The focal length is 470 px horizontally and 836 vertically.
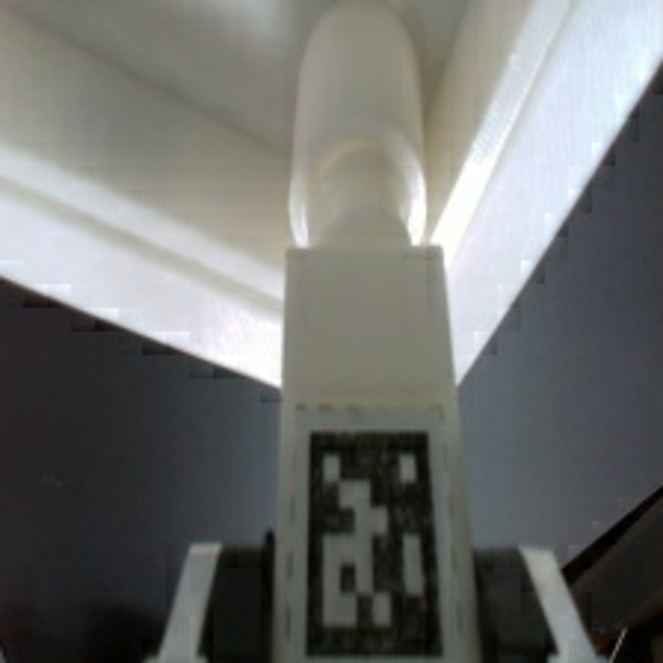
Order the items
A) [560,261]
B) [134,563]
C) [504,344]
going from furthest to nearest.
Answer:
[134,563] → [504,344] → [560,261]

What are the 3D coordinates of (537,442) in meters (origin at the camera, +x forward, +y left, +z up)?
(0.216, -0.093, -0.030)

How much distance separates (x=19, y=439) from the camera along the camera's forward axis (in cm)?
23.1

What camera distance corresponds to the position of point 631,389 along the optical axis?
0.638ft

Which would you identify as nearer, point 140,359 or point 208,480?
point 140,359

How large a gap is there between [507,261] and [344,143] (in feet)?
0.16

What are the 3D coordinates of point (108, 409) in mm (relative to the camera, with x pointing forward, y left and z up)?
(215, 105, -22)

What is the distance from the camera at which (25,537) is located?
287 millimetres

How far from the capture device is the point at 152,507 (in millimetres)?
262

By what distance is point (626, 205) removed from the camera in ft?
0.49

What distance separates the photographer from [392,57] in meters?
0.11

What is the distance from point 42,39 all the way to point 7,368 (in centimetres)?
11.9

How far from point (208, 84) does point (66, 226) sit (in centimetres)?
4.1

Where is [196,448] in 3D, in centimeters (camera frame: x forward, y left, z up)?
(22.9, 6.8, -3.4)

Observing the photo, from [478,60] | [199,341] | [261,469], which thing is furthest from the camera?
[261,469]

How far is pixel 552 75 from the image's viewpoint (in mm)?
93

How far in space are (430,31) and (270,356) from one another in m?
0.07

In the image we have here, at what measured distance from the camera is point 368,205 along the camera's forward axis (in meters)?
0.09

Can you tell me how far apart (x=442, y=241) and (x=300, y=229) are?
1.38 inches

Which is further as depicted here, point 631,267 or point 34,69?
point 631,267

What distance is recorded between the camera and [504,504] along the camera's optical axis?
245 mm

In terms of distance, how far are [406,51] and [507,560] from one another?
0.07 m

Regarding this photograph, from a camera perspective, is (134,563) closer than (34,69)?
No
